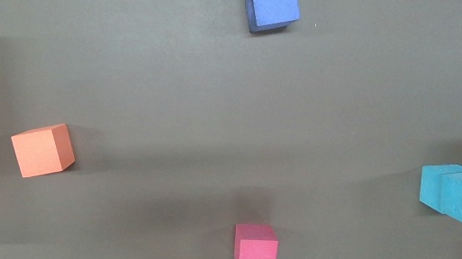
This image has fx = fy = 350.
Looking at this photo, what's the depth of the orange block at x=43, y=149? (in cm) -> Approximately 49.4 centimeters.
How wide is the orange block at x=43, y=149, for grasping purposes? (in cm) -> Approximately 7.7 centimeters.
